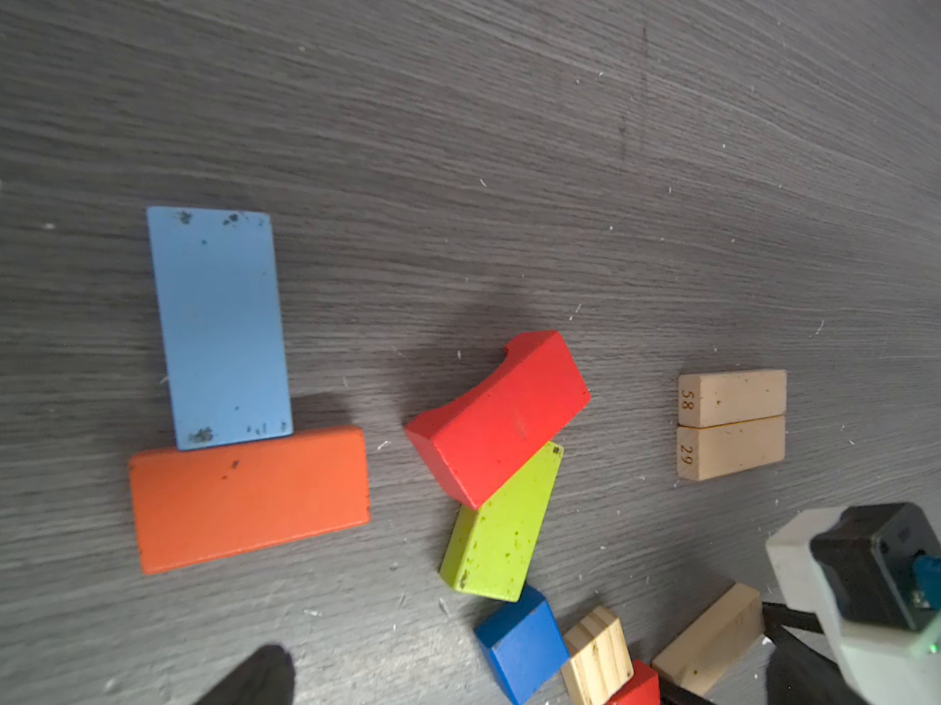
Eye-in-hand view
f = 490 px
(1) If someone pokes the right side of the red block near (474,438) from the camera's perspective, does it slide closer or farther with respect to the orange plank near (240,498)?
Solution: closer
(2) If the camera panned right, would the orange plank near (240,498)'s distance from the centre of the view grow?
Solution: yes
